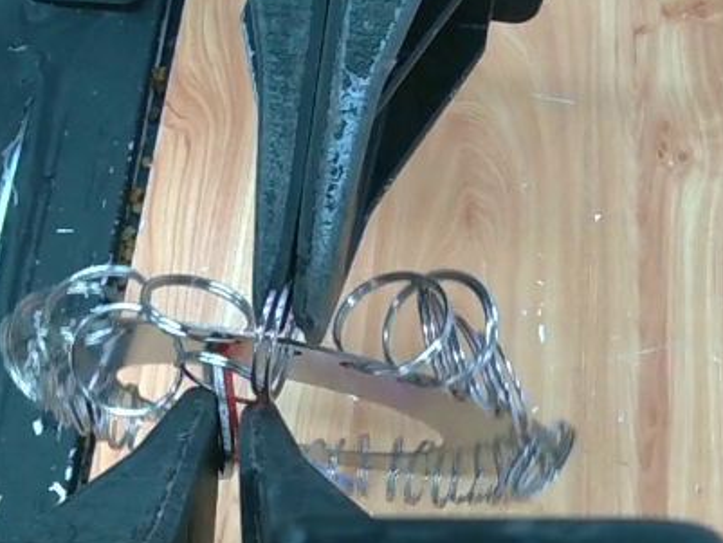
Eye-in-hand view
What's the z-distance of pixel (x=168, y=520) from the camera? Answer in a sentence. Pixel (x=168, y=520) is at a depth of 0.089 m.
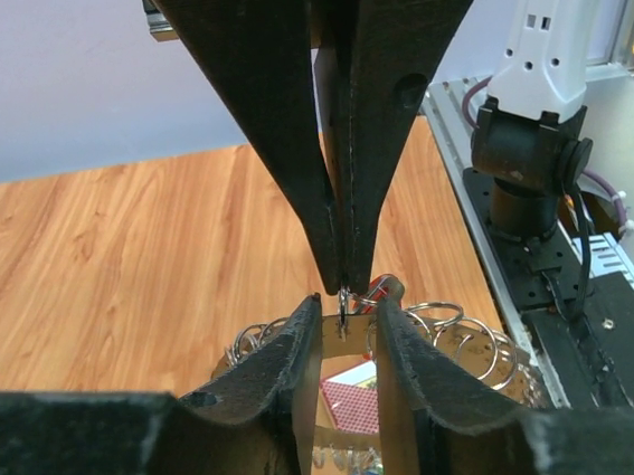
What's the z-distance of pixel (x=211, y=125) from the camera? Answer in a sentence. Pixel (x=211, y=125) is at a depth of 0.740 m.
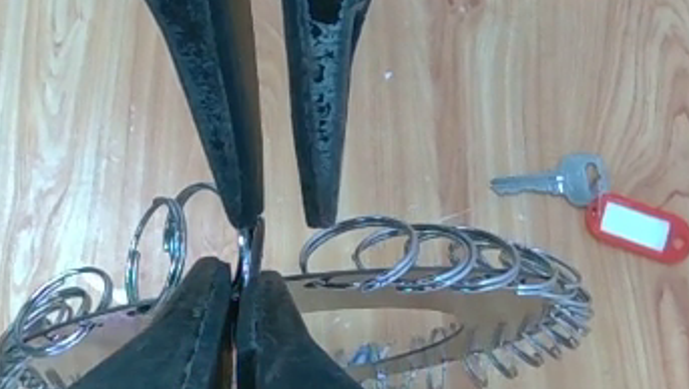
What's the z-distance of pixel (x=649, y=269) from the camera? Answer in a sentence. Pixel (x=649, y=269) is at a depth of 0.392 m.
